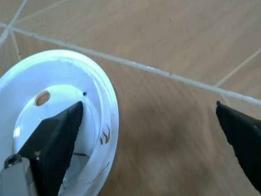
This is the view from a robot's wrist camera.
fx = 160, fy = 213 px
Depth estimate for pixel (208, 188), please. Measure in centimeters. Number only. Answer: 13.5
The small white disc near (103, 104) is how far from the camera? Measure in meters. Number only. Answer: 0.137
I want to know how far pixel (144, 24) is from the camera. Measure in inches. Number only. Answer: 7.8
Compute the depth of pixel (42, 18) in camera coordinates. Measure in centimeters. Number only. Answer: 19.4
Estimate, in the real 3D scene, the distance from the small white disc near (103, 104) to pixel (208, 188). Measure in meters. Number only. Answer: 0.106
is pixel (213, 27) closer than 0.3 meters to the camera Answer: Yes
